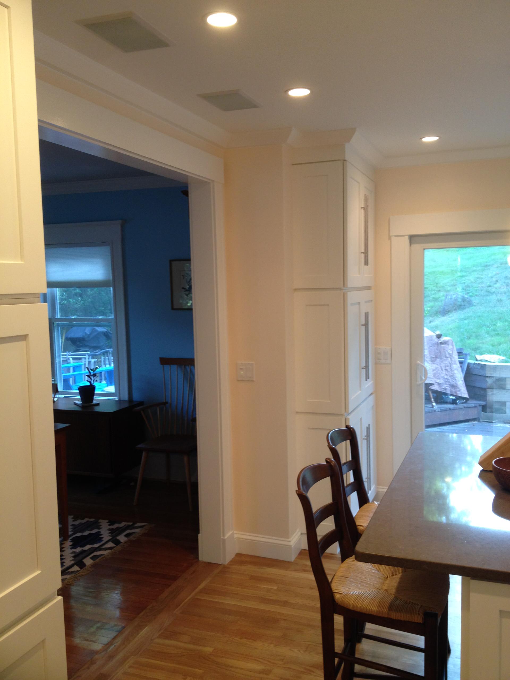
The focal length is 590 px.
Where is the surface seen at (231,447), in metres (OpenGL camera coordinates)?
(-0.14, -0.66, -3.61)

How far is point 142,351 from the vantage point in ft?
17.1

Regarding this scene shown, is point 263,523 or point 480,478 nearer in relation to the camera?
point 480,478

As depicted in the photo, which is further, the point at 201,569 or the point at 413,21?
the point at 201,569

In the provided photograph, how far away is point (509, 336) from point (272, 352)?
1812 millimetres

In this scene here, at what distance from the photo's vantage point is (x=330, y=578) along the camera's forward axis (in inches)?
135

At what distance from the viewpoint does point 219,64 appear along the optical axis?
2264 mm

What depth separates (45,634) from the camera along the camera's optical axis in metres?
1.41

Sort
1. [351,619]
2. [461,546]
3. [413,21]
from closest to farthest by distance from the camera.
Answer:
[461,546]
[413,21]
[351,619]

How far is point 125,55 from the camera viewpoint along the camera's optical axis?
2156 millimetres

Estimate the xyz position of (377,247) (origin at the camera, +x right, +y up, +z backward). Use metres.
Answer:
(0.91, 0.69, -4.36)

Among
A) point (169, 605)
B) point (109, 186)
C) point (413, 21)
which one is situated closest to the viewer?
point (413, 21)

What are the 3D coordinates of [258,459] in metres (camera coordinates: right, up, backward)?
(0.02, -0.73, -3.57)

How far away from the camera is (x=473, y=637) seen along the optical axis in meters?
1.54

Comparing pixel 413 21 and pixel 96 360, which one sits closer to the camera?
pixel 413 21

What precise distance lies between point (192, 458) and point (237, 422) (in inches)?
64.3

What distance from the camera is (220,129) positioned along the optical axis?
10.6 feet

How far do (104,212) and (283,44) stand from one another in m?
3.47

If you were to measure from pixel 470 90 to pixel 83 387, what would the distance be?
3.78 meters

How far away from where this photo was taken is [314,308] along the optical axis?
11.8 feet

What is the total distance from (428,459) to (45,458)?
1633mm

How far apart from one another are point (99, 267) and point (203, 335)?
7.40 ft

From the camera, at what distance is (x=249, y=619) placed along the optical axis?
9.57ft
